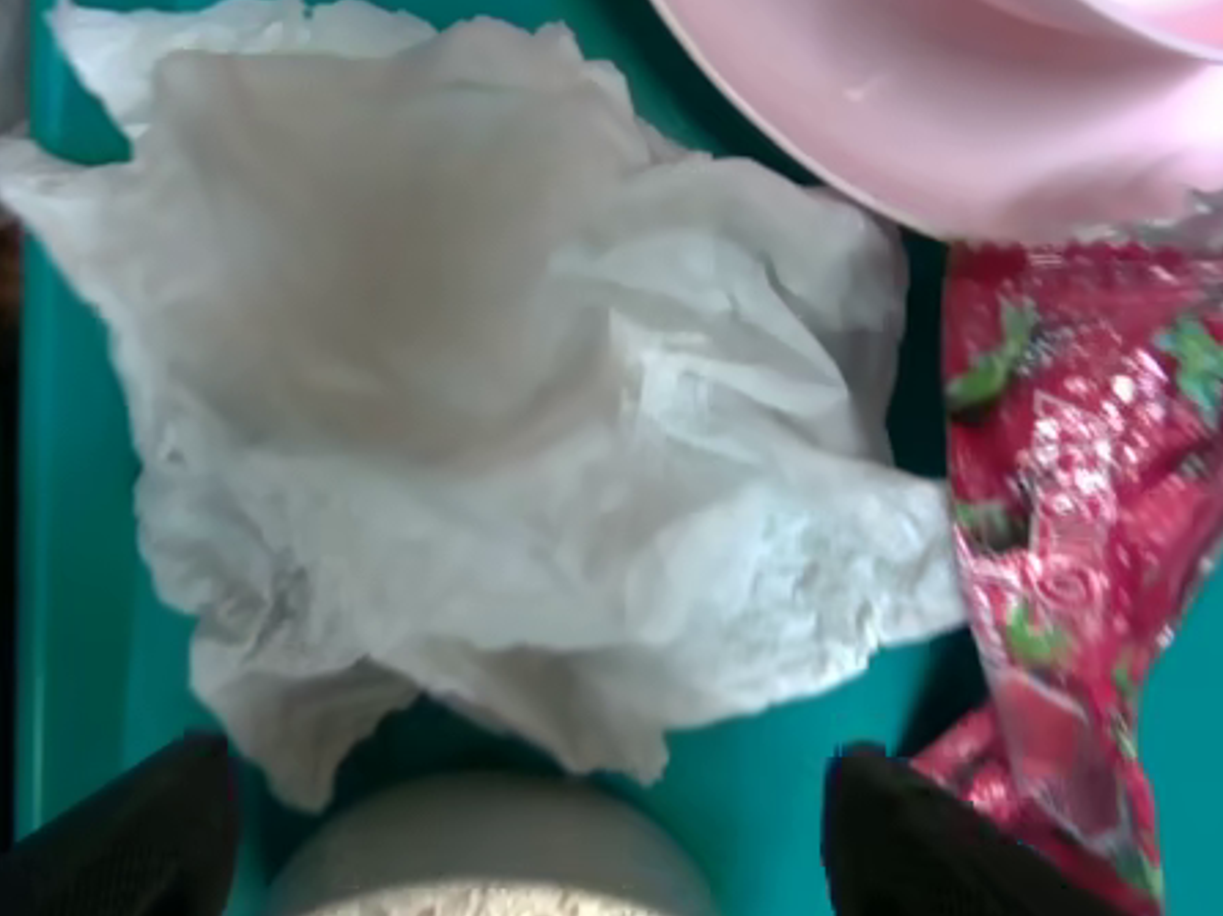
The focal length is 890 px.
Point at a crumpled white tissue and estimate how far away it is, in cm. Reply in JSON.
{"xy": [453, 437], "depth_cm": 12.3}
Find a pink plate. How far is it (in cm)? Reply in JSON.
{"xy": [974, 78], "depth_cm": 13.4}
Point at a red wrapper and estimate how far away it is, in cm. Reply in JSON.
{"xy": [1084, 516], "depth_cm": 11.7}
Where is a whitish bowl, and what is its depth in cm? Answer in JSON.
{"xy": [478, 887], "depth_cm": 13.7}
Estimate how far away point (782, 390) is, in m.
0.128
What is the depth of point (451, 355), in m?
0.117
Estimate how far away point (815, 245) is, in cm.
13.2
